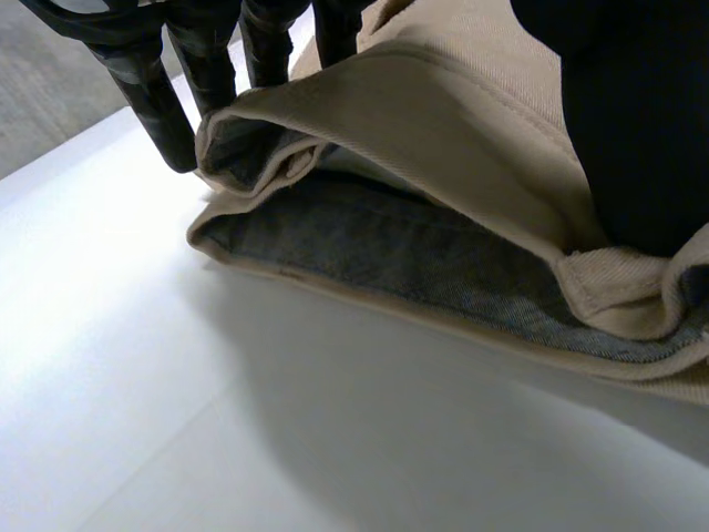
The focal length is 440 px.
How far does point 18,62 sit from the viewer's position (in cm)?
48.3

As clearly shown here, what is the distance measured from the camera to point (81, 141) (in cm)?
48.2

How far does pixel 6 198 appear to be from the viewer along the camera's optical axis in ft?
1.293

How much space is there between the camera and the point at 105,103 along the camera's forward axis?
548mm

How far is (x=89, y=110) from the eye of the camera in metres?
0.539

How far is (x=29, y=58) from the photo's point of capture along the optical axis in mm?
488

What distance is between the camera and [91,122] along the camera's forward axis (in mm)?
544

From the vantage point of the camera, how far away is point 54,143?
1.726ft

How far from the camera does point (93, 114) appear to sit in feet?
1.783

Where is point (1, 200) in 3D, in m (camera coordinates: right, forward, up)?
(-0.326, 0.397, 0.064)
